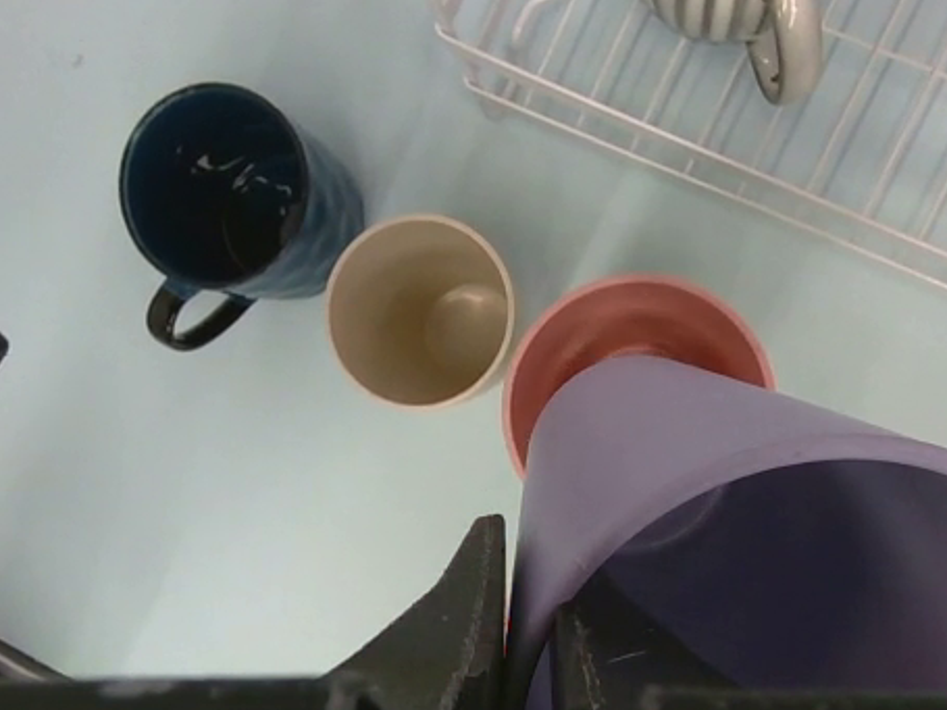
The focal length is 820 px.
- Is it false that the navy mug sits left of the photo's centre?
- No.
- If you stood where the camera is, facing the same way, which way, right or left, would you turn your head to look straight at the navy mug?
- Left.
